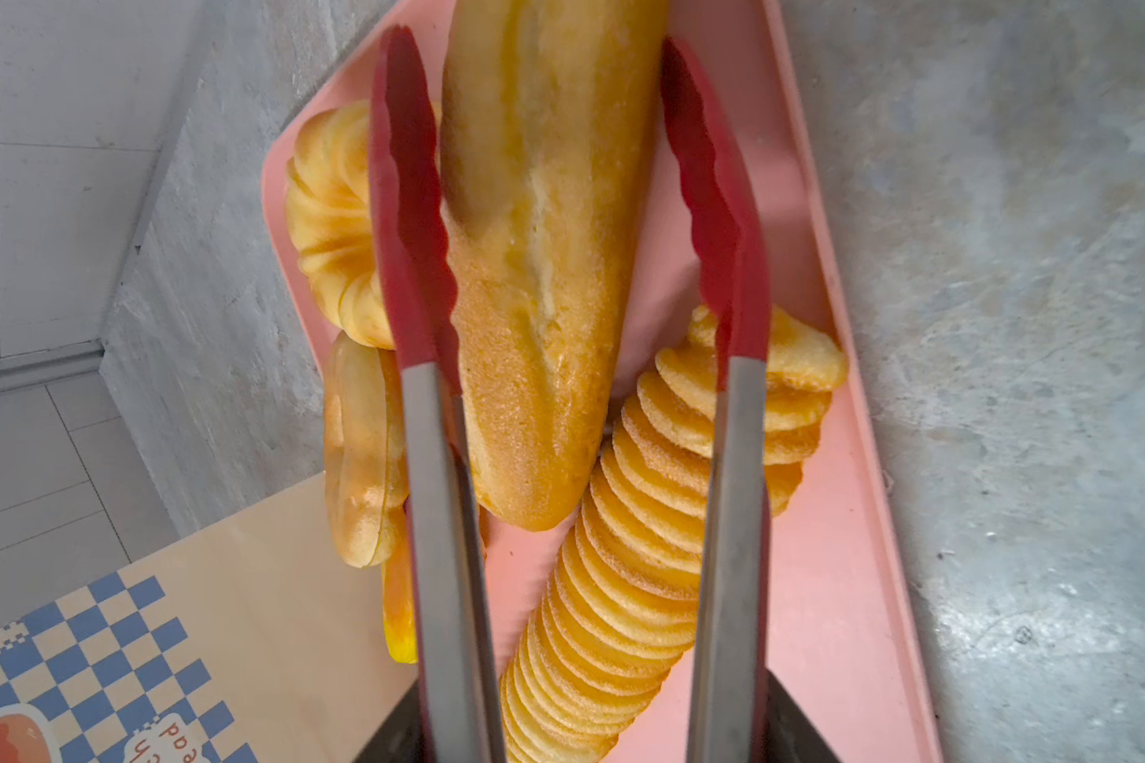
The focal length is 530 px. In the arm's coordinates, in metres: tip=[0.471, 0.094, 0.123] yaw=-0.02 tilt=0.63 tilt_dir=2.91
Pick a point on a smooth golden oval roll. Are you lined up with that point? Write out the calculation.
Smooth golden oval roll: pixel (542, 214)
Spot straight below the gripper: (599, 691)
Offset right in the image ≈ -0.051 m
Offset up in the image ≈ 0.073 m
Image right, in the arm's axes = (cos(yaw), sin(yaw)) = (cos(-0.02), sin(-0.02)) = (1.000, -0.020)
Image up, in the arm's axes = (-sin(yaw), cos(yaw)) = (0.020, 1.000)
Move = offset right × image right + offset up × image up = -0.051 × (1.000, -0.020) + 0.073 × (0.020, 1.000) = (-0.050, 0.074) m
Target = tip + move = (0.471, 0.094) + (-0.050, 0.074) = (0.421, 0.168) m
Length of the move = √((-0.050)² + 0.074²) = 0.089 m
Lined up (within 0.02 m)? 0.089 ≥ 0.02, so no
